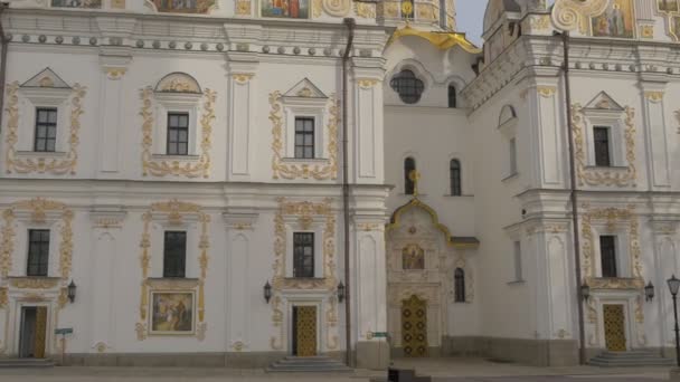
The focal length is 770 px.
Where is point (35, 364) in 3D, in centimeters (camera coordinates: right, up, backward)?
(-824, -470, -2086)

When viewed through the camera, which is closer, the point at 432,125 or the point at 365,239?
the point at 365,239

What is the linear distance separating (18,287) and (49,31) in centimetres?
762

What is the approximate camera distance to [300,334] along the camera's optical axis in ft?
74.5

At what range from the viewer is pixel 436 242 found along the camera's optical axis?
2833 cm

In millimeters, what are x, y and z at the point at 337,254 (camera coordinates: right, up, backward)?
(-84, -1895, -23141)

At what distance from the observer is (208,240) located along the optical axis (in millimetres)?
22688

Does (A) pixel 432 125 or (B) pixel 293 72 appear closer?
(B) pixel 293 72

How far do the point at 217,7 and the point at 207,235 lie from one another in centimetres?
706

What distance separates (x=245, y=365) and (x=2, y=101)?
10450mm

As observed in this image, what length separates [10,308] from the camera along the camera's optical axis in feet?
70.9

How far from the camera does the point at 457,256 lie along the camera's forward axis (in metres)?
28.5

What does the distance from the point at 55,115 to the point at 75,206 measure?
2864mm

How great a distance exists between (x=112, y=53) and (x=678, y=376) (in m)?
17.7

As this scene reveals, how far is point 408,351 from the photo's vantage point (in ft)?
90.9

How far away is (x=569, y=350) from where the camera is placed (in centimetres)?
2361

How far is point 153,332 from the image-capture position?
22.0 meters

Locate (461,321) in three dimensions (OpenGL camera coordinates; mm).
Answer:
(4441, -4768, -28234)

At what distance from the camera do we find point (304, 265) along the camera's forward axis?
76.1 ft

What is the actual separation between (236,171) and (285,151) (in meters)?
1.64

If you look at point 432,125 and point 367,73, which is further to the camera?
point 432,125
